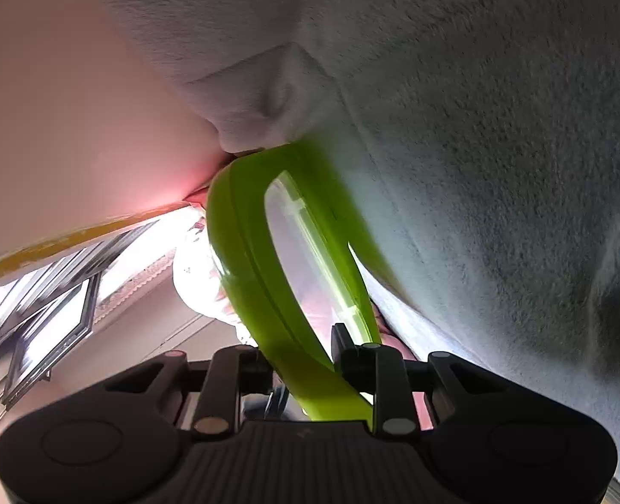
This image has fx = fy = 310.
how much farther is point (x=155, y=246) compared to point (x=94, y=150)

About 1.007 m

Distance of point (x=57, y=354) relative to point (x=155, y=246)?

About 0.646 m

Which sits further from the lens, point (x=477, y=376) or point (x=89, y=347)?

Point (x=89, y=347)

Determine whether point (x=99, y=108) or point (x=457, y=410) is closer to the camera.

Point (x=457, y=410)

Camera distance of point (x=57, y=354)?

About 0.952 m

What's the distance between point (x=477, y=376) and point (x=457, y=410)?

About 0.022 m

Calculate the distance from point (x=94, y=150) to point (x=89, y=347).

About 1.714 m

